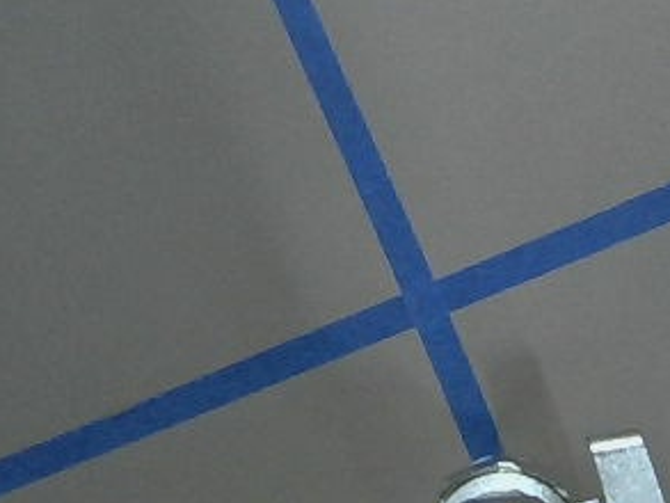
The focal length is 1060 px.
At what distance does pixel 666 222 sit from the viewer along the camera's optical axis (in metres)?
0.28

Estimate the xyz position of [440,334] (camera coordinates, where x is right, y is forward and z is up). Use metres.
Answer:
(0.030, 0.297, -0.024)

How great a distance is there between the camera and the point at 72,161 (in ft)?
1.03

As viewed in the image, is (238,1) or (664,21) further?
(238,1)

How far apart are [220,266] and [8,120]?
3.05 inches

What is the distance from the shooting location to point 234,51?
0.30 metres

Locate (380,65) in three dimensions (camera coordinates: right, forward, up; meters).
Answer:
(0.013, 0.298, 0.053)

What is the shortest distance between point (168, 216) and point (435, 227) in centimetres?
7.8

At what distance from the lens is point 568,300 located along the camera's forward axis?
0.952 ft

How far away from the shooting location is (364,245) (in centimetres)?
30.0

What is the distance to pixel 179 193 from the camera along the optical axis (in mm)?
309

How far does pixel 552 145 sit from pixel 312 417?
0.10 metres

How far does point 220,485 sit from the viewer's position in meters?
0.31

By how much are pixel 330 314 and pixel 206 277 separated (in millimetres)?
38

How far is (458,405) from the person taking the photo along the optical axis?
29.6 cm

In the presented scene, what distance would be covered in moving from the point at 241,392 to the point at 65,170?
0.273 ft

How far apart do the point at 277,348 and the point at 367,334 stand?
0.086ft

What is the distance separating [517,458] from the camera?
0.962 ft

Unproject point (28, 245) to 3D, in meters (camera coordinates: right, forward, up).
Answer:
(-0.090, 0.317, 0.002)

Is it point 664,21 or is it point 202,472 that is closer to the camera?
point 664,21
